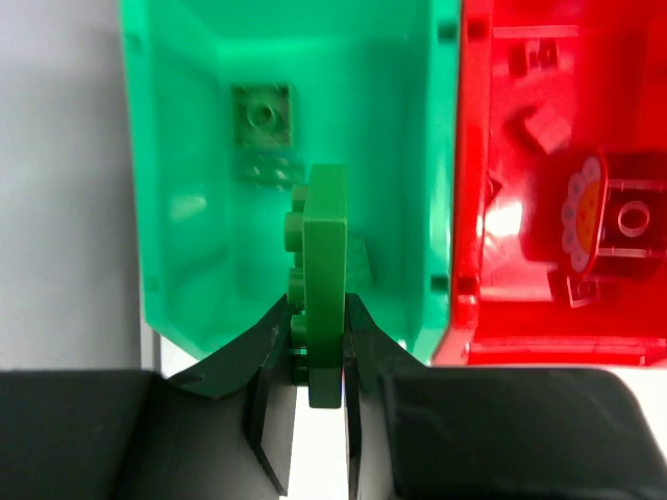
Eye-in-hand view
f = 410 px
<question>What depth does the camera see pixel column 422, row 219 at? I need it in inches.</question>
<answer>about 6.1 inches</answer>
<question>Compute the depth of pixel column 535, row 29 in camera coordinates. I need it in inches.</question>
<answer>about 7.8 inches</answer>
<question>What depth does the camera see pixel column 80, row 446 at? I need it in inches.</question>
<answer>about 1.2 inches</answer>
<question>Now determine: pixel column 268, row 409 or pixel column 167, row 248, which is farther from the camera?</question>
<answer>pixel column 167, row 248</answer>
